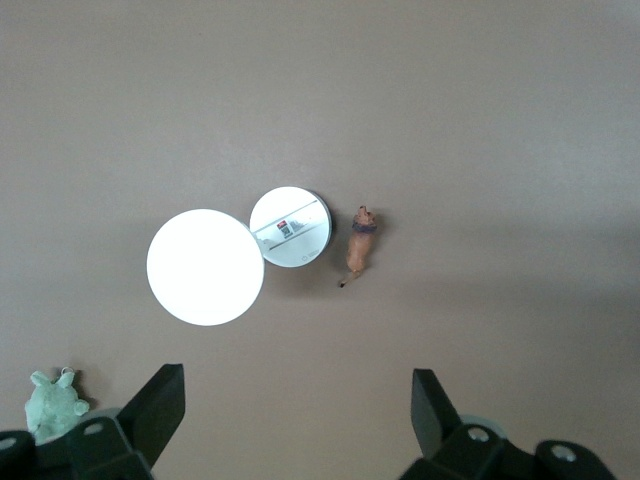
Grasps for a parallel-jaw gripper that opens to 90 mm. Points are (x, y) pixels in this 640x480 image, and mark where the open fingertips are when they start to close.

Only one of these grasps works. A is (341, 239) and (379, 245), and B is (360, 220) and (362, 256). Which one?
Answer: A

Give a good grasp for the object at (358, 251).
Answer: [[343, 234], [379, 242]]

